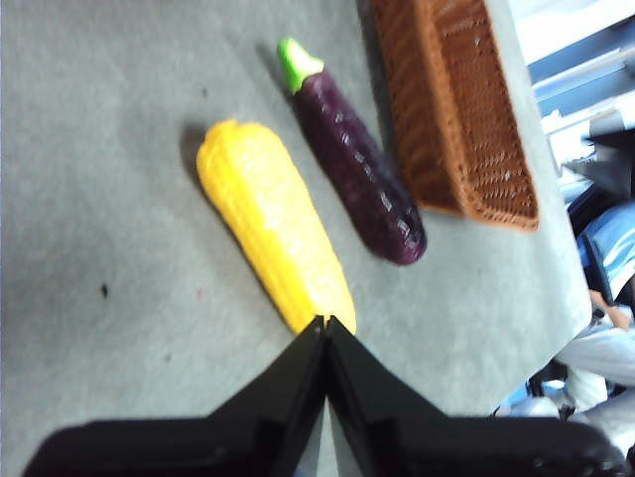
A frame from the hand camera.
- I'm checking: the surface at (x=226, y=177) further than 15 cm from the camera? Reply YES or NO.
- YES
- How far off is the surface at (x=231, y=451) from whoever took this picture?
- Maybe 5.2 cm.
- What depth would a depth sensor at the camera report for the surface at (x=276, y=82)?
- 29.5 cm from the camera.
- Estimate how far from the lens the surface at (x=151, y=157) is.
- Roughly 21.1 cm.
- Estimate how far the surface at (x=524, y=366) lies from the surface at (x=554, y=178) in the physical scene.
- Roughly 48.3 cm in a straight line.
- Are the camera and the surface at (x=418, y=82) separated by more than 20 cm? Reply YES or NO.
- YES
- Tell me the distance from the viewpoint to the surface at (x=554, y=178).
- About 86.0 cm.
